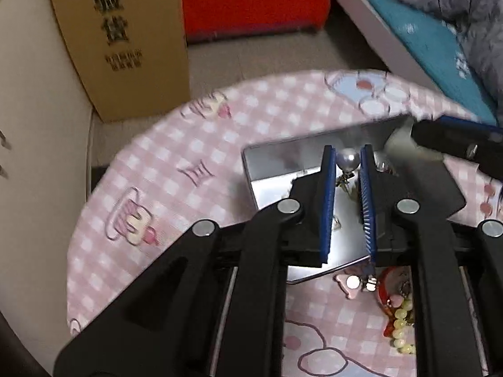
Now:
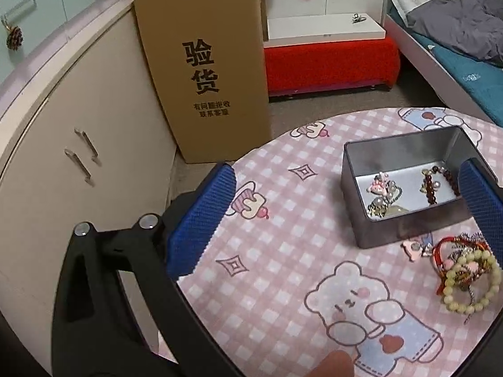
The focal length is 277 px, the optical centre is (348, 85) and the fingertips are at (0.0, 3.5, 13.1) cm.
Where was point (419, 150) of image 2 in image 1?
[353, 138]
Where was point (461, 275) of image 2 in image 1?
[411, 315]
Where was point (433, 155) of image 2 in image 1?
[374, 143]
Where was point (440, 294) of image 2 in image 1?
[389, 337]
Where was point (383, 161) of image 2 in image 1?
[303, 158]
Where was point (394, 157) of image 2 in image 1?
[317, 153]
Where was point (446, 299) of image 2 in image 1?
[396, 343]
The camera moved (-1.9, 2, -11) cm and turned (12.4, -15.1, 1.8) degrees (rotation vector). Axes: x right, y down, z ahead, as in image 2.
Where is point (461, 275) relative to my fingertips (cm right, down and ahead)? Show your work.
Same point in image 1: (411, 315)
Lens distortion: too large to triangulate
Depth ≈ 20.8 cm
Right of the camera ≈ 11.2 cm
Down from the camera ≈ 18.8 cm
From the fingertips = (right, down, depth) - fingertips = (11.2, 18.8, 20.8) - (0.0, 3.5, 13.1) = (11.2, 15.3, 7.7) cm
Would the fingertips close on that exact spot? no
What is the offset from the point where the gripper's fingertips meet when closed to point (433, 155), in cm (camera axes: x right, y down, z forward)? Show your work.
Same point in image 1: (374, 143)
Lens distortion: small
Corrected for the turn = (374, 143) rotated by (-12.4, 15.1, -1.8) degrees = (460, 214)
Shift in y = 214 - 155 = 59 px
Pixels from centre = 214 - 85 = 129 px
Depth = (focal length · move down - pixels from centre · move ahead) / shift = (277 · 2 - 129 · (-11)) / 59 = (554 - (-1419)) / 59 = 1973 / 59 = 33.4 cm
Right of the camera ≈ 11.0 cm
Down from the camera ≈ 9.0 cm
From the fingertips = (right, down, depth) - fingertips = (11.0, 9.0, 33.4) - (0.0, 3.5, 13.1) = (11.0, 5.5, 20.3) cm
Would the fingertips close on that exact spot? no
